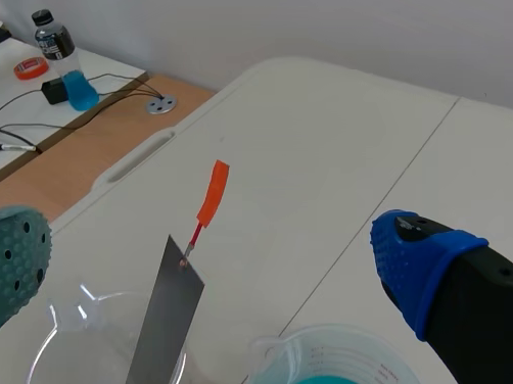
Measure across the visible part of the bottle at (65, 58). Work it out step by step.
True size: about 6.2 cm
Edge pixels: (52, 65), (77, 53)
Size in pixels = sqrt((77 - 52)^2 + (65 - 53)^2) = 28 px
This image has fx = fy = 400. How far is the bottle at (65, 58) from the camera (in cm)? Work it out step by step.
Depth = focal length * true size / size in pixels = 400 * 6.2 / 28 = 88.6 cm
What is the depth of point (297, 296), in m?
0.33
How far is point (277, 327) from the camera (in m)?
0.31
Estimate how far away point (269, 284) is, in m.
0.34
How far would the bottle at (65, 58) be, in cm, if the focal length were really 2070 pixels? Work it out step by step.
Depth = focal length * true size / size in pixels = 2070 * 6.2 / 28 = 458.4 cm
